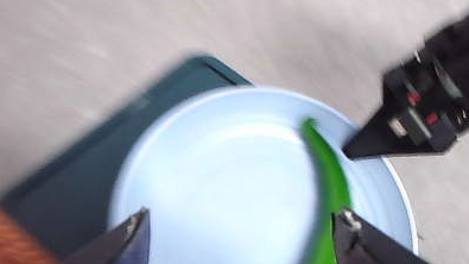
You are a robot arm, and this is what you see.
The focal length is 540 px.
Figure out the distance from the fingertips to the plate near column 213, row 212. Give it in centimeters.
Around 24.7 centimeters
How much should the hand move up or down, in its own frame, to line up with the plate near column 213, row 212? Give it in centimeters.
Down: 11.8 centimeters
